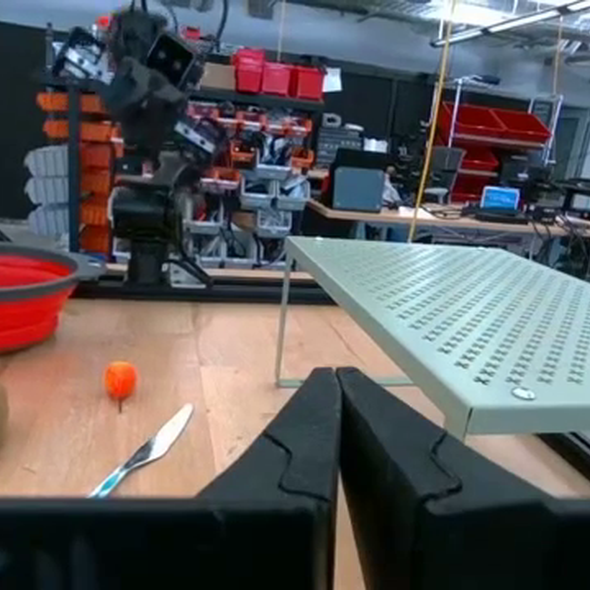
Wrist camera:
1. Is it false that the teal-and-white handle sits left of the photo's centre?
No.
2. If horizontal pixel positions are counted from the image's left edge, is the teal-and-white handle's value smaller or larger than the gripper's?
Smaller.
